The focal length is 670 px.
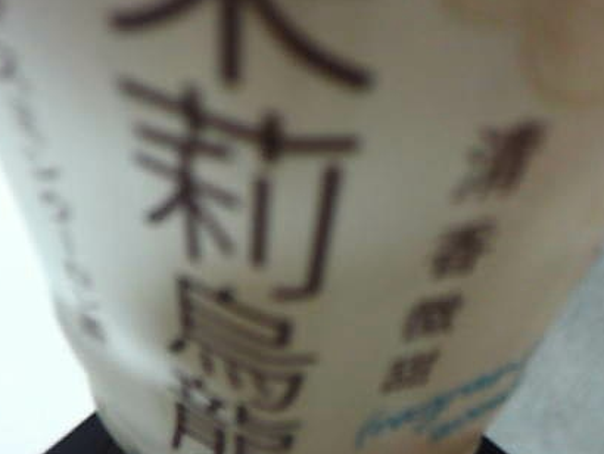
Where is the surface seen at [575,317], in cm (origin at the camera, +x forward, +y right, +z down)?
(29.1, 11.6, 3.9)

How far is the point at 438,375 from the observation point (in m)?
0.053

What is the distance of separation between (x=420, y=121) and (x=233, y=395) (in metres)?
0.023

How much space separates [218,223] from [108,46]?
12 mm

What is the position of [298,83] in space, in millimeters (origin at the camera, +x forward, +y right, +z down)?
(38, 0, -8)

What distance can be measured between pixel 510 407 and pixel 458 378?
324mm

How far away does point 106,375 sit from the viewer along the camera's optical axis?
2.16 inches

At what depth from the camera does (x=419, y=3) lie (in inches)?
1.48

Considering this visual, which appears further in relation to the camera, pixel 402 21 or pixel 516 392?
pixel 516 392

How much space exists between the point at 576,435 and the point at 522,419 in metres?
0.032

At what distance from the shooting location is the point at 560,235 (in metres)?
0.056

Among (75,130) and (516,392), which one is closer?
(75,130)

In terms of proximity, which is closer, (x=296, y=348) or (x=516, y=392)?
(x=296, y=348)

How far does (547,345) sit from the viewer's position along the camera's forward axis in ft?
1.020

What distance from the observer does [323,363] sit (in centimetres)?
4.5

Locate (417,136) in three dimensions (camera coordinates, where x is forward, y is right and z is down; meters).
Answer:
(0.040, 0.007, -0.005)

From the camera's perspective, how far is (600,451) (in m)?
0.316

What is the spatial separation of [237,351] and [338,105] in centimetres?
1.8

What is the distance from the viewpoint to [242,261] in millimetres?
41

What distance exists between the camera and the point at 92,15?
39 mm
